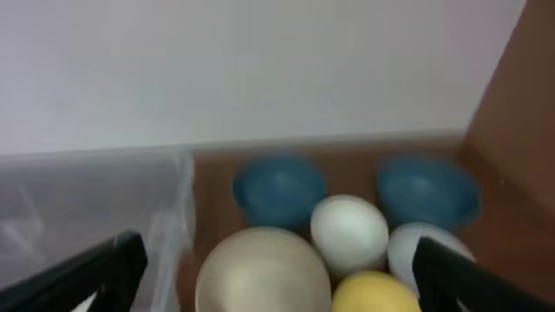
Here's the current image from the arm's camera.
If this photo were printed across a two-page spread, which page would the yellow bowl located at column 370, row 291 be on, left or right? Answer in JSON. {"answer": "right"}
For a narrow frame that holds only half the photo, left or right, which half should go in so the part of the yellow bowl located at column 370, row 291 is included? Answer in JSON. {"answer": "right"}
